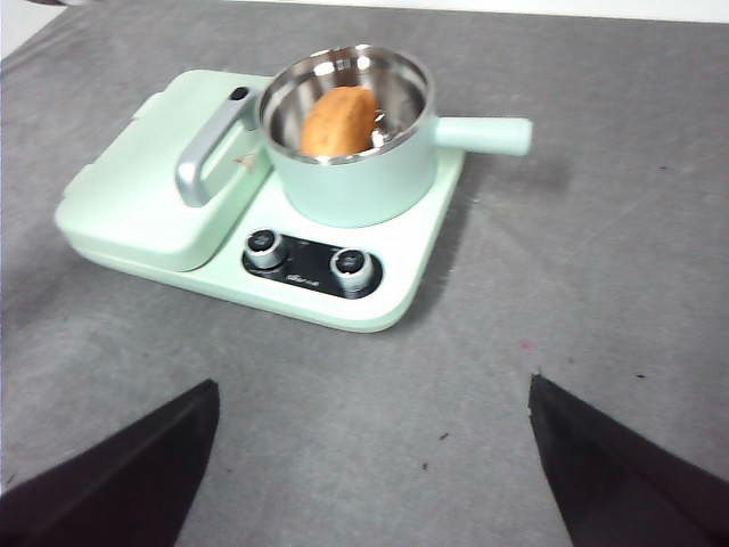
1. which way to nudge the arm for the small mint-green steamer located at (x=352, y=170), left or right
left
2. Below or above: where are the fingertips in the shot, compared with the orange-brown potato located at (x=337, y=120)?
below
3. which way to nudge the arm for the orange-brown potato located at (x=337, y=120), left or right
left
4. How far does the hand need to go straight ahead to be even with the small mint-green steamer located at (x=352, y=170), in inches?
12
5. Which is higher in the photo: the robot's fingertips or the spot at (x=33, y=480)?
the robot's fingertips
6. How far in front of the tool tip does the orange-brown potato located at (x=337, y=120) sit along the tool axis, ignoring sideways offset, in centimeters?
35
